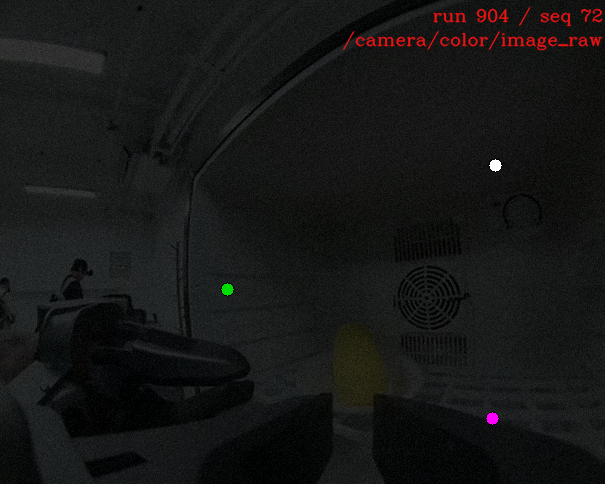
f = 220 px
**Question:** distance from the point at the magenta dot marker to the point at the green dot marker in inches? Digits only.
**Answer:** 10.9

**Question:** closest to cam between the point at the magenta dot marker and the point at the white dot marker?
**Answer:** point at the magenta dot marker

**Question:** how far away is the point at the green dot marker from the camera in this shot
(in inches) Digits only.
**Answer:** 9.7

